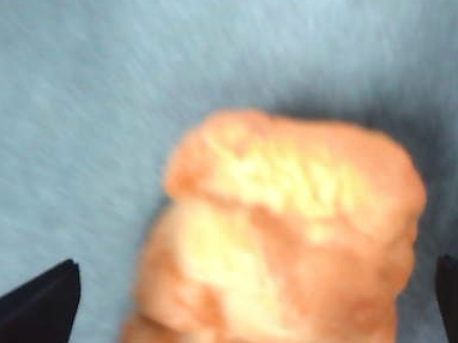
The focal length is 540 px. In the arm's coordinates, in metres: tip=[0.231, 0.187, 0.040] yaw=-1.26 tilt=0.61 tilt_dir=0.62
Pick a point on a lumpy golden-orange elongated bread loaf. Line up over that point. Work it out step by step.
Lumpy golden-orange elongated bread loaf: pixel (278, 280)
Where the gripper would land: (262, 275)
Offset right in the picture ≈ 0.007 m
Offset up in the picture ≈ -0.001 m
Picture right, in the arm's axes = (cos(yaw), sin(yaw)) = (cos(-1.26), sin(-1.26)) = (0.306, -0.952)
Picture up, in the arm's axes = (-sin(yaw), cos(yaw)) = (0.952, 0.306)
Move = offset right * picture right + offset up * picture up = 0.007 * (0.306, -0.952) + (-0.001) * (0.952, 0.306) = (0.001, -0.007) m
Goal = tip + move = (0.231, 0.187) + (0.001, -0.007) = (0.232, 0.180) m
Length of the move = sqrt(0.001^2 + (-0.007)^2) = 0.007 m
Lined up before the move (within 0.02 m)? 0.007 < 0.02, so yes
